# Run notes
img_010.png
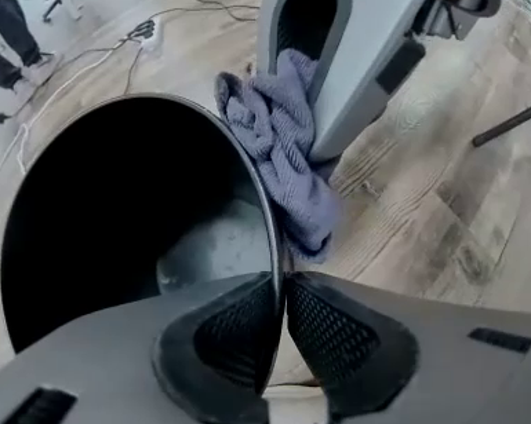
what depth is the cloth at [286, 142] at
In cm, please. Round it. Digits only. 8
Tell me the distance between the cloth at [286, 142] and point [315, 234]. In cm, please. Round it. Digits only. 5
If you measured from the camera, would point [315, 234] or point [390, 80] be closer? point [390, 80]
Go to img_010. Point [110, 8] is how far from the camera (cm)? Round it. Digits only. 73
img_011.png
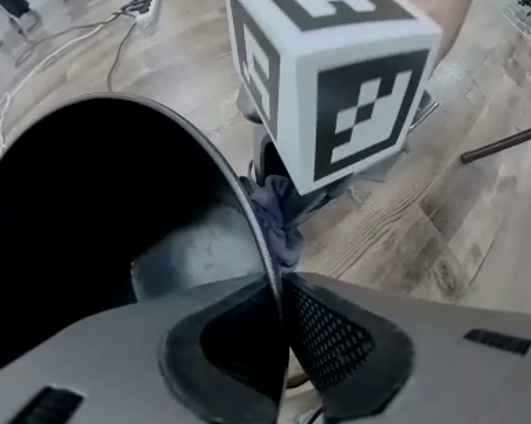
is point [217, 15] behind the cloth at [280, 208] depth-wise yes
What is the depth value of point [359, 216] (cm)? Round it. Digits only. 33
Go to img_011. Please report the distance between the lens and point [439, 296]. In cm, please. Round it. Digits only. 30
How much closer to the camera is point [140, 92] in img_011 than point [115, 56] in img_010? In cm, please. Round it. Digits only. 16
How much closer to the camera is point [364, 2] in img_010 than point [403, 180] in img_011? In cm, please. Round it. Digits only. 29
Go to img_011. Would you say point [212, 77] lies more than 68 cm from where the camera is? no
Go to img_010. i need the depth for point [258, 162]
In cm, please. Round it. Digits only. 9
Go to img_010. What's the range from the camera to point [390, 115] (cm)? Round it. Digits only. 36
